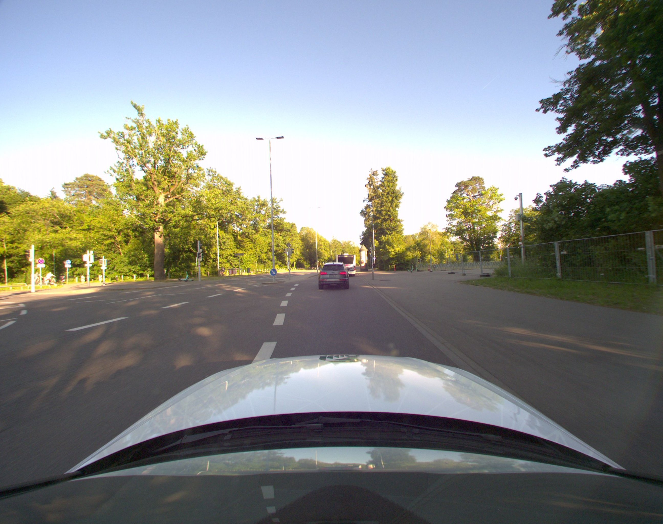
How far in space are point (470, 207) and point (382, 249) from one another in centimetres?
2786

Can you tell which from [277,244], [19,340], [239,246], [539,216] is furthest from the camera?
[277,244]

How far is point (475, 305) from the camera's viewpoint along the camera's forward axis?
24.6 ft

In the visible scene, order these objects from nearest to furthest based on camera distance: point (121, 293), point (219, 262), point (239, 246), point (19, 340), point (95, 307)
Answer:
point (19, 340) < point (95, 307) < point (121, 293) < point (219, 262) < point (239, 246)

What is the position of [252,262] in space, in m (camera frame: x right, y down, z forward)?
(-20.67, 0.38, 61.29)

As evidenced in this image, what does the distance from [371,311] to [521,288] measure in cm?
713

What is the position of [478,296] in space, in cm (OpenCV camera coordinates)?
(520, 131, 909)

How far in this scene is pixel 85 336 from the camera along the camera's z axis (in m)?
5.33

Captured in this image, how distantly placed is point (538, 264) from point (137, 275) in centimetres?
5013

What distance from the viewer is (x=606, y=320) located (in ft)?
16.7

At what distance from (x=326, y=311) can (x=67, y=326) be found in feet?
21.6

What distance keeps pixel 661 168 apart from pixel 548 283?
6.03 metres

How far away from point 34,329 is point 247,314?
15.9 ft

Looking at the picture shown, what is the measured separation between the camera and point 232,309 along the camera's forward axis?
26.9 ft

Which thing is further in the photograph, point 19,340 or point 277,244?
point 277,244

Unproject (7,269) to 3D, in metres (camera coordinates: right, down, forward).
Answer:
(-53.36, 1.50, 40.32)

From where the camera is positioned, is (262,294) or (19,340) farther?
(262,294)

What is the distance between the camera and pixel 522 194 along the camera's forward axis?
17.7 metres

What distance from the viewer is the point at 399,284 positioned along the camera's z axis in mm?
16169

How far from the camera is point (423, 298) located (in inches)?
378

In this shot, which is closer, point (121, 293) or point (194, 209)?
point (121, 293)

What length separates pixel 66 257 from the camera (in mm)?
38219

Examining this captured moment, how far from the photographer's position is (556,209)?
12773 millimetres
